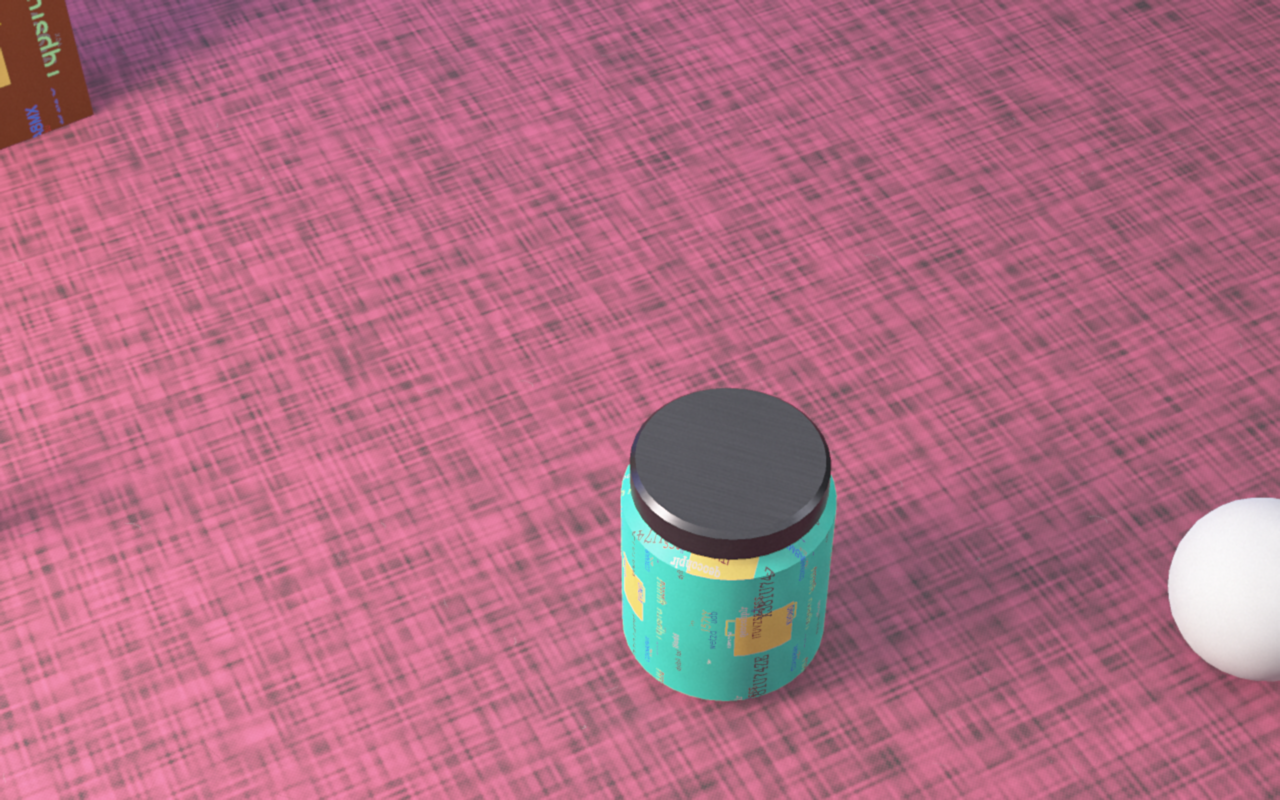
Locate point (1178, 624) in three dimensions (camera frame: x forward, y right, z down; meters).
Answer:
(0.743, 0.197, 0.082)

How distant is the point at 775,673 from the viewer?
73.8 cm

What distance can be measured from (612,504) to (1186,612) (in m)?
0.226

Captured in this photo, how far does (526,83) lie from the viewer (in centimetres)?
99.9

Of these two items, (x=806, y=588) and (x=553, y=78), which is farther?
(x=553, y=78)

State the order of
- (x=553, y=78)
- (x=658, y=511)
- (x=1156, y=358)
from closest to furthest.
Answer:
1. (x=658, y=511)
2. (x=1156, y=358)
3. (x=553, y=78)

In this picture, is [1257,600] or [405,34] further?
[405,34]

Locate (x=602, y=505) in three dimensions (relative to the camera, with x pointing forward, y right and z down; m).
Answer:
(0.814, -0.015, 0.042)

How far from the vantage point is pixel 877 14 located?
1037 mm

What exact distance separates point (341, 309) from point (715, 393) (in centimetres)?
23.4

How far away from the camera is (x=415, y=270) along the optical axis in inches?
35.75

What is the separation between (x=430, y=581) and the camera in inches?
31.03

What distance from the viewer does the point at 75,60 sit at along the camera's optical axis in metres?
0.957

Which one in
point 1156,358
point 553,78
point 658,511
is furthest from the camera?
point 553,78

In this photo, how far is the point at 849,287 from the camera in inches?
35.44

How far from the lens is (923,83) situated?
3.277 feet

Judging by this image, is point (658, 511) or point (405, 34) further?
point (405, 34)

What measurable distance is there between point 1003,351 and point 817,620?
191mm

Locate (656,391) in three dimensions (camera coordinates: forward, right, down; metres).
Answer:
(0.857, 0.007, -0.004)

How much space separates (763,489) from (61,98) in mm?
453

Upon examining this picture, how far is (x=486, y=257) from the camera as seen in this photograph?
2.998ft

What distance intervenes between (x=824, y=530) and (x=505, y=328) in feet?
0.754

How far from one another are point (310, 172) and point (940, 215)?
294 millimetres
